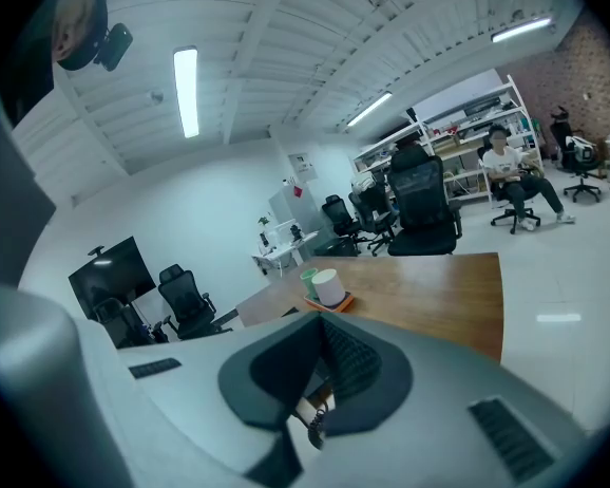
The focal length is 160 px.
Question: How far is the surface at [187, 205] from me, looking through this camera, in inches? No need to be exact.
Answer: 76 inches

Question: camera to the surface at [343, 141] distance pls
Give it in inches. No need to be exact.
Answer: 130 inches

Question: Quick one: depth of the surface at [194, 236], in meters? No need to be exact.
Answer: 1.99 meters

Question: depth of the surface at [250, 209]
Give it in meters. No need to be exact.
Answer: 2.37 meters

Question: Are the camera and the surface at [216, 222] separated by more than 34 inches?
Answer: Yes

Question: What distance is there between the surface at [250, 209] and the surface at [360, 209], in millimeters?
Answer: 1614 millimeters

